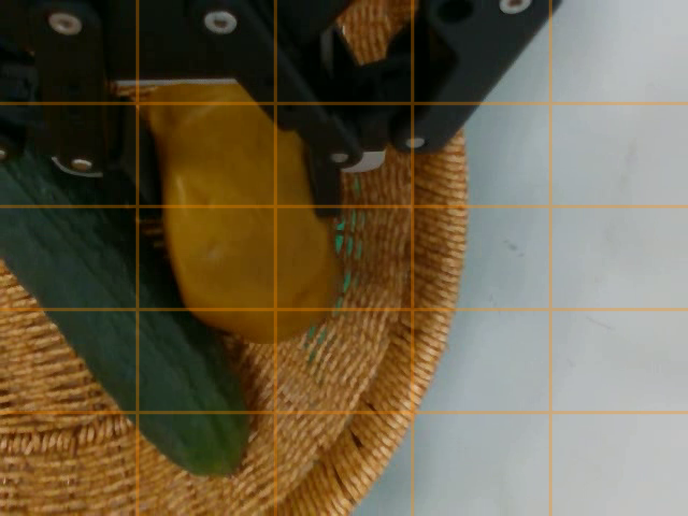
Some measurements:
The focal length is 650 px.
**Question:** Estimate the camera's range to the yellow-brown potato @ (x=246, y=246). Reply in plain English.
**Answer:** The estimated depth of the yellow-brown potato @ (x=246, y=246) from the camera is 18.5 cm.

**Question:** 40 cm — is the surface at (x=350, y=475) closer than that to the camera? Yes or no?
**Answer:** Yes.

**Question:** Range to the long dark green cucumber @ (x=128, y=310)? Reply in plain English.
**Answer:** The estimated depth of the long dark green cucumber @ (x=128, y=310) from the camera is 19.4 cm.

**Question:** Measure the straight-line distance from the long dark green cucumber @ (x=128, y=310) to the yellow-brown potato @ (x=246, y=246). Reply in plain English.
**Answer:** The vector from the long dark green cucumber @ (x=128, y=310) to the yellow-brown potato @ (x=246, y=246) has a length of 4.2 cm.

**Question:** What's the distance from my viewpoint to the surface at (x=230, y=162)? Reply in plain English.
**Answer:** The distance between the lens and the surface at (x=230, y=162) is 17.8 cm.

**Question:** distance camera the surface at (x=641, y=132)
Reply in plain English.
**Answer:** The camera is separated from the surface at (x=641, y=132) by 29.9 cm.

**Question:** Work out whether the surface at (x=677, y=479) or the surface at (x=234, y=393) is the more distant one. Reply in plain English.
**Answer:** In terms of distance to the camera, between the surface at (x=677, y=479) and the surface at (x=234, y=393) the larger belongs to the surface at (x=677, y=479).

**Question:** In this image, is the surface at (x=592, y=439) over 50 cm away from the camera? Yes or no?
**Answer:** No.

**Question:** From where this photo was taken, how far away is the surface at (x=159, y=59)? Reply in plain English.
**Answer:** By my estimate, the surface at (x=159, y=59) is 11.3 cm from the camera.

